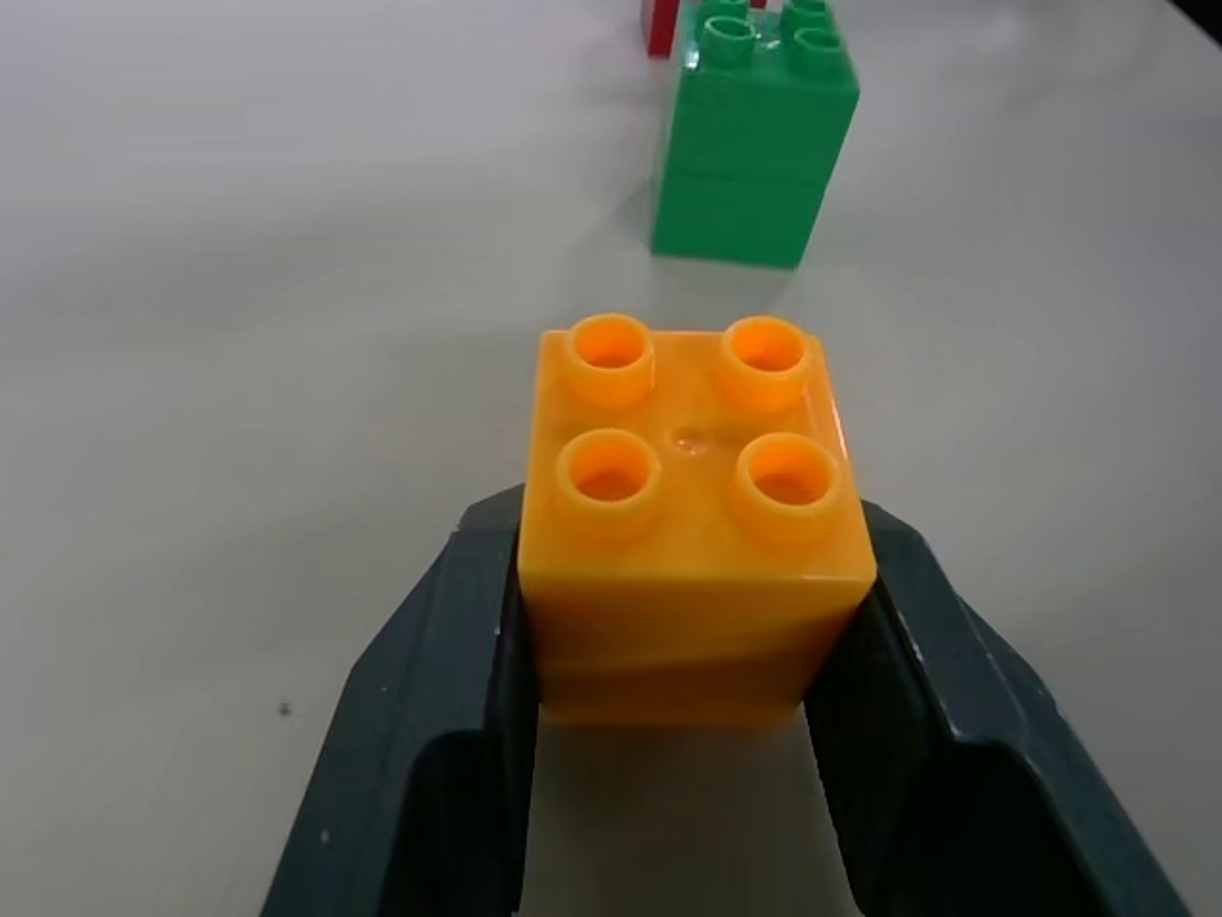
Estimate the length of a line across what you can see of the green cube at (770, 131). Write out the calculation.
Physical span ≈ 3.2 cm
Edges: (671, 120), (843, 140)
Apparent span = √((843 - 671)² + (140 - 120)²) = 173 px
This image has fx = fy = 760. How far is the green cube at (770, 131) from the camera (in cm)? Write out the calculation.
Depth = focal length · physical span / apparent span = 760 · 3.2 / 173 = 14.1 cm
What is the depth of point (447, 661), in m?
0.061
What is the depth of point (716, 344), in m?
0.088
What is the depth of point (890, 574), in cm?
7.1
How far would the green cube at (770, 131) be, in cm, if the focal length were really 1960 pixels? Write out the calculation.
Depth = focal length · physical span / apparent span = 1960 · 3.2 / 173 = 36.3 cm
